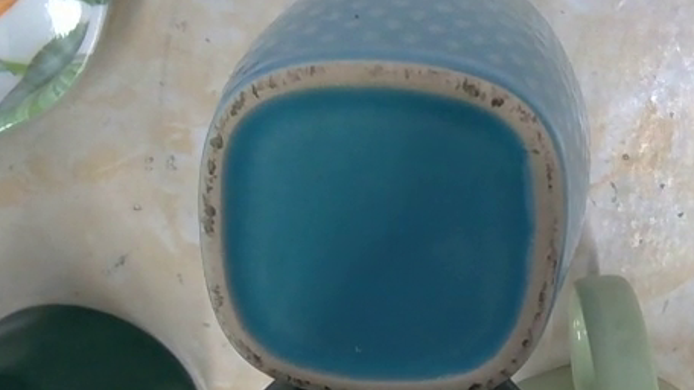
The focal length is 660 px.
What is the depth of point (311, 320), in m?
0.094
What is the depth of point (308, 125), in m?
0.085
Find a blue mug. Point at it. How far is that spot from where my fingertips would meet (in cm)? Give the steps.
Where the fingertips would meet: pixel (393, 354), depth: about 14.9 cm
Blue mug: pixel (394, 168), depth: about 8.6 cm
Forward = object depth - fingertip depth = 8.6 - 14.9 = -6.3 cm
Right of the fingertips: about 0.2 cm
Down from the fingertips: about -3.3 cm
Total distance = sqrt(forward^2 + right^2 + down^2) = sqrt((-6.3)^2 + 0.2^2 + (-3.3)^2) = 7.1 cm
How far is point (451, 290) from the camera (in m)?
0.091
